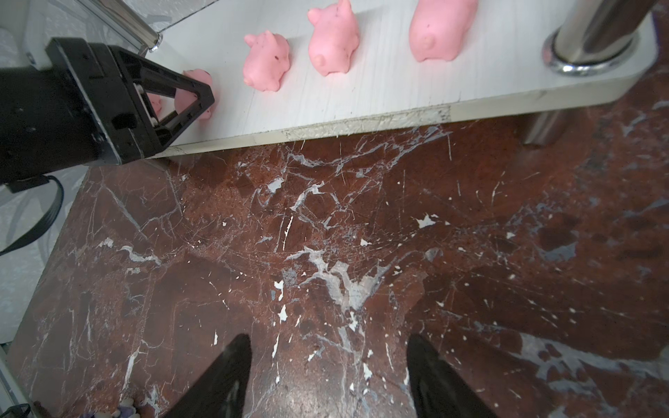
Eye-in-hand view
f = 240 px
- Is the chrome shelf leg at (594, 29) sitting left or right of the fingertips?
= right
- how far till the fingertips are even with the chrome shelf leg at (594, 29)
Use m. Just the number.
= 0.054
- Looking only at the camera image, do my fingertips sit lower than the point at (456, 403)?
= no
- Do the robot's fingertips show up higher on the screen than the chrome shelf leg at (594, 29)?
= no
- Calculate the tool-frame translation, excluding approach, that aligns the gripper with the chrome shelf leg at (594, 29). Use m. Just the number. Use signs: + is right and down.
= (0.110, -0.106)
